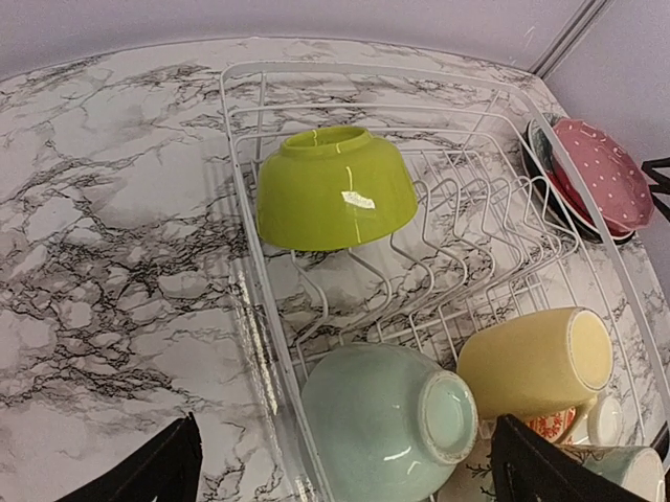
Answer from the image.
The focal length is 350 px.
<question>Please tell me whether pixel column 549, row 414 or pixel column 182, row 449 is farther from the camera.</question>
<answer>pixel column 549, row 414</answer>
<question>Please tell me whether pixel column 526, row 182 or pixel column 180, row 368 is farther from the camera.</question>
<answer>pixel column 526, row 182</answer>
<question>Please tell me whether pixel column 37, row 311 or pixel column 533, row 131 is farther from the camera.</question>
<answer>pixel column 533, row 131</answer>
